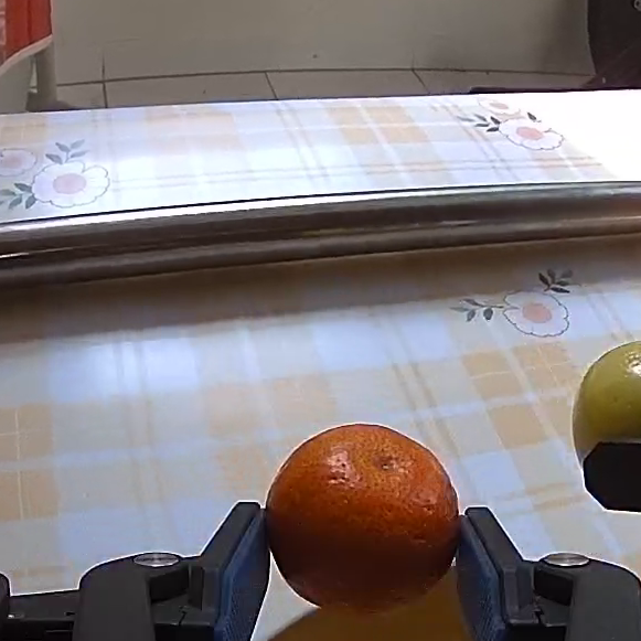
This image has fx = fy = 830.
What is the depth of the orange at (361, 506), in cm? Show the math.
Real size ~ 3.3 cm
Edge pixels: (361, 425), (361, 610)
Size in pixels = 610 - 425 = 185 px
Distance from the camera = focal length * real size / size in pixels = 830 * 3.3 / 185 = 14.8 cm
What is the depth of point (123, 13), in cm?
131.2
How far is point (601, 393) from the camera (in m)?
0.214
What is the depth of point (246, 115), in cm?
45.8
